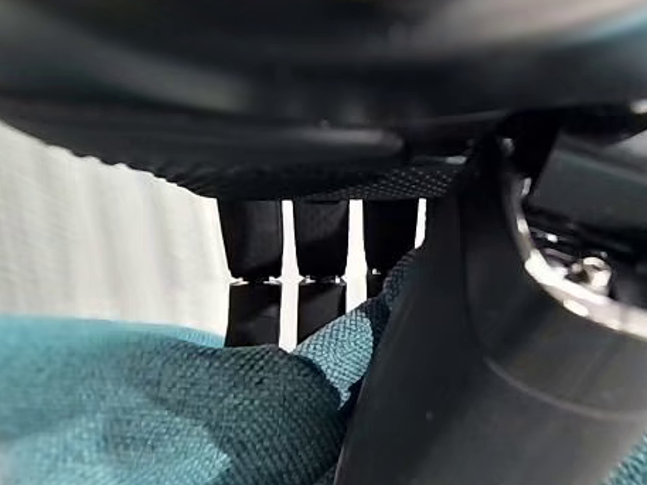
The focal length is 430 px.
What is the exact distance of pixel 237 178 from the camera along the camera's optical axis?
0.254 feet

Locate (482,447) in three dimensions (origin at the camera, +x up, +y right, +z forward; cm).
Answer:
(-3.0, 2.3, 6.0)

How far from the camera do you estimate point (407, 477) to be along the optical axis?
6.9 cm

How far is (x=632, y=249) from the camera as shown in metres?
0.058

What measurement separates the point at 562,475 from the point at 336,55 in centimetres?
6.4

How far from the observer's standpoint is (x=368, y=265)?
0.458 feet

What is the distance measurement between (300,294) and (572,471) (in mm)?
97

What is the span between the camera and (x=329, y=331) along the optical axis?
3.60 inches

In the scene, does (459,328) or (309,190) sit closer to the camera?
(459,328)

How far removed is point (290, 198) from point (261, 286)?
59mm

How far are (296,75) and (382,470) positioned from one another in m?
0.064

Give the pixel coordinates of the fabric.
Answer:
(92, 456)

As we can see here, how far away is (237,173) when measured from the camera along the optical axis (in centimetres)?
7.3

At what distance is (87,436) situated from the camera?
0.100m

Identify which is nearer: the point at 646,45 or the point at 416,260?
the point at 646,45

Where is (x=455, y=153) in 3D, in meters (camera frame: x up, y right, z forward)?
(0.014, 0.021, 0.066)

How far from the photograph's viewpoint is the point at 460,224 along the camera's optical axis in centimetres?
6.0

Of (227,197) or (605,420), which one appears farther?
(227,197)
